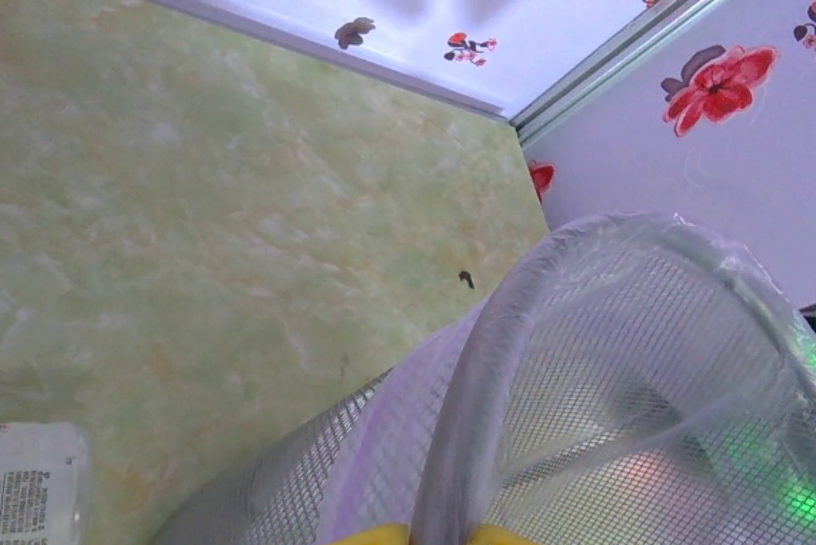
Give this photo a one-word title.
Mesh

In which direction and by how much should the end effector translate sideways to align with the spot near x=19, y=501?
left 164 millimeters

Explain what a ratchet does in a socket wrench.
It lets the handle swing back freely while turning the fastener in only one direction.

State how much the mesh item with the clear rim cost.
The photo can't show what the mesh item cost.

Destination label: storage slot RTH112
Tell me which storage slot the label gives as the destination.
Slot RTH112

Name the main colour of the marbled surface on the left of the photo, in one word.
Green

